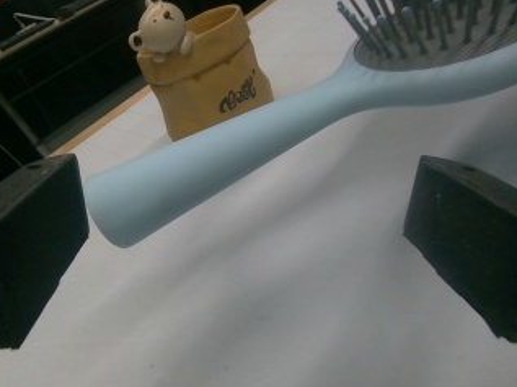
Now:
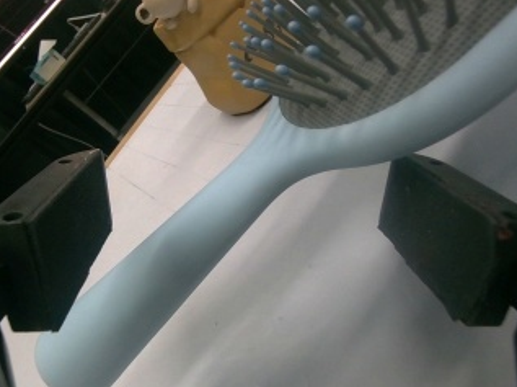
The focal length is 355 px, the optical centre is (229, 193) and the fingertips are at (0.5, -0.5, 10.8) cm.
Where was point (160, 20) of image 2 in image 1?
[148, 51]
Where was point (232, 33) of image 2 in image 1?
[214, 83]
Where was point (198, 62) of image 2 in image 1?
[172, 100]
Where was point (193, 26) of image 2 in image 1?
[179, 66]
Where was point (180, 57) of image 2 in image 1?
[153, 90]
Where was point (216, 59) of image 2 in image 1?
[191, 101]
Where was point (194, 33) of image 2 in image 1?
[179, 73]
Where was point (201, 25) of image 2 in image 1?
[187, 67]
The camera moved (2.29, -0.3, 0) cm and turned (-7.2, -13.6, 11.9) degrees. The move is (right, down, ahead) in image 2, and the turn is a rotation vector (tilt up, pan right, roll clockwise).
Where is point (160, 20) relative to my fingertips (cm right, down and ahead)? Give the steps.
Match in image 1: (148, 51)
Lens distortion: small
Corrected for the turn = (148, 51) rotated by (7.2, 13.6, -11.9) degrees = (198, 15)
Parallax in x = 198 - 160 = 38 px
Pixels from centre = 198 - 229 = -31 px
Depth = (focal length * move right - pixels from centre * move ahead) / parallax = (355 * 2.29 - (-31) * 0) / 38 = (812.95 - 0) / 38 = 812.95 / 38 = 21.4 cm
Right of the camera = (x - centre x) * depth / focal length = (160 - 229) * 21.4 / 355 = -4.2 cm
Down from the camera = (y - centre y) * depth / focal length = (20 - 193) * 21.4 / 355 = -10.4 cm
Offset = (right, down, depth) - fingertips = (-4.2, -10.4, 21.4) - (0.5, -0.5, 10.8) = (-4.7, -9.9, 10.6) cm
Between the fingers? no
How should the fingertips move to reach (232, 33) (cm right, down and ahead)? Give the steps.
Match in image 1: (214, 83)
Lens distortion: small
Corrected for the turn = (214, 83) rotated by (7.2, 13.6, -11.9) degrees = (271, 27)
Parallax in x = 271 - 232 = 39 px
Pixels from centre = 271 - 229 = 42 px
Depth = (focal length * move right - pixels from centre * move ahead) / parallax = (355 * 2.29 - 42 * 0) / 39 = (812.95 - 0) / 39 = 812.95 / 39 = 20.8 cm
Right of the camera = (x - centre x) * depth / focal length = (232 - 229) * 20.8 / 355 = 0.2 cm
Down from the camera = (y - centre y) * depth / focal length = (33 - 193) * 20.8 / 355 = -9.4 cm
Offset = (right, down, depth) - fingertips = (0.2, -9.4, 20.8) - (0.5, -0.5, 10.8) = (-0.3, -8.9, 10.0) cm
Between the fingers? no
